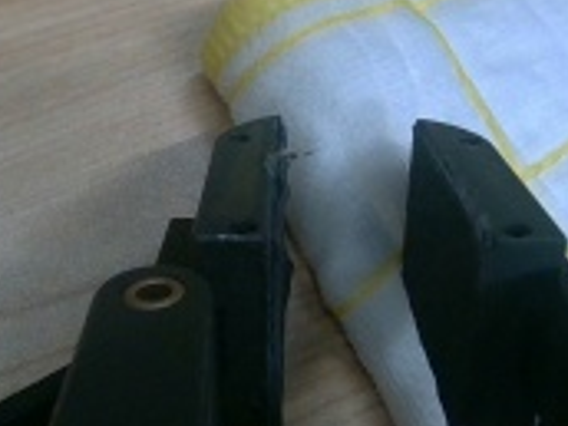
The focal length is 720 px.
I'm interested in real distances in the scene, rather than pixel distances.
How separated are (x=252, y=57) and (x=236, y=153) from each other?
20 millimetres

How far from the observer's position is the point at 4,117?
0.11m

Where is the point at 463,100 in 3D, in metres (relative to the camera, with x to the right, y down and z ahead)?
(0.027, -0.017, 0.108)

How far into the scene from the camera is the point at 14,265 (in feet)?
0.33

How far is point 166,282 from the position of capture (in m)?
0.07

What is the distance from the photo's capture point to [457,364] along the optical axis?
7.6cm

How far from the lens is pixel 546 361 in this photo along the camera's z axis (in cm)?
7.2

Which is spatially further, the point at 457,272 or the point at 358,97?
the point at 358,97

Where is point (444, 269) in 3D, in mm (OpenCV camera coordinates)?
(18, 6, 80)

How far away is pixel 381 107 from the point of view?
0.325 feet

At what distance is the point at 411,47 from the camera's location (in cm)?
10.6

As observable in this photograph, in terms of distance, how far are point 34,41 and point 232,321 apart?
0.212ft

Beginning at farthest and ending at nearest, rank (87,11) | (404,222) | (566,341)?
(87,11), (404,222), (566,341)

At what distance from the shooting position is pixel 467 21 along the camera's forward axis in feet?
0.41

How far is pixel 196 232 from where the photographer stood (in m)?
0.07

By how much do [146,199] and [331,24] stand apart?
3.8 cm

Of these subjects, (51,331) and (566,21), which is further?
(566,21)

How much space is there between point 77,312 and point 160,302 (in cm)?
3.3

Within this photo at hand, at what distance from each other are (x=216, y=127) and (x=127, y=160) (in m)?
0.01

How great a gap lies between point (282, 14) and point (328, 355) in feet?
0.16

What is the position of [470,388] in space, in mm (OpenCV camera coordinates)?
(19, 18, 74)

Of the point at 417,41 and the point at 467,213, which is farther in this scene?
the point at 417,41

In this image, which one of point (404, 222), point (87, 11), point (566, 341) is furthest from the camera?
point (87, 11)
